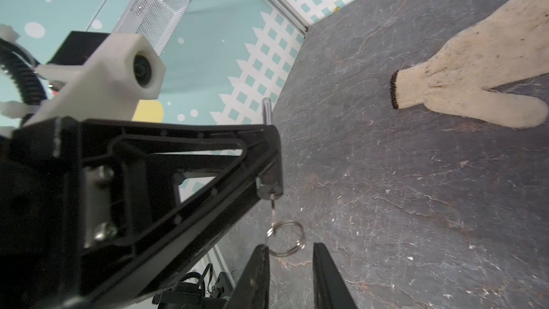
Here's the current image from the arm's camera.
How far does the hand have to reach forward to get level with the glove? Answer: roughly 177 millimeters
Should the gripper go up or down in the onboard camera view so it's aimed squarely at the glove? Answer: up
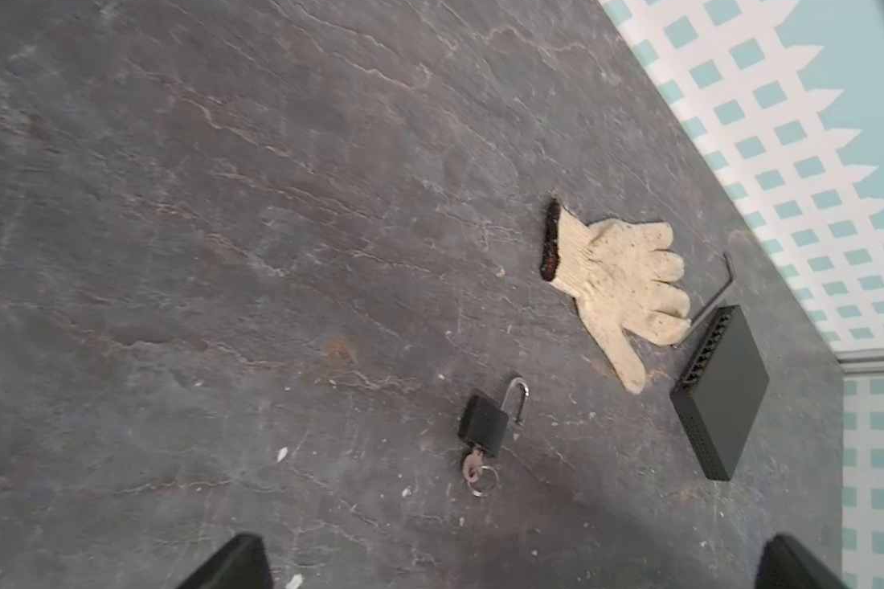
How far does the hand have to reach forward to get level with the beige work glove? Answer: roughly 381 millimeters
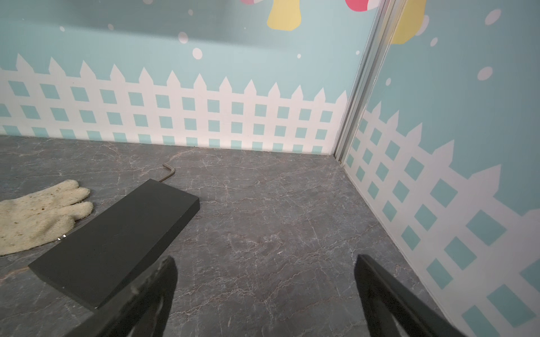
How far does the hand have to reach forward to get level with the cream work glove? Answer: roughly 128 millimeters
